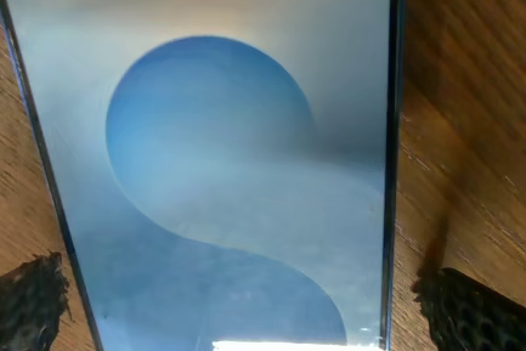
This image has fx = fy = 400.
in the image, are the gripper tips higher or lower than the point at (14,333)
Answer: higher
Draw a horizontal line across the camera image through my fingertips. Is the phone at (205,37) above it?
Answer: yes
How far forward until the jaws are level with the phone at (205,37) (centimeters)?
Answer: 1.3 centimetres
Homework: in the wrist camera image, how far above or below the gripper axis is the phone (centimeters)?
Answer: 5.7 centimetres up
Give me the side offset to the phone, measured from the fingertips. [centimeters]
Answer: 0.8 centimetres to the left
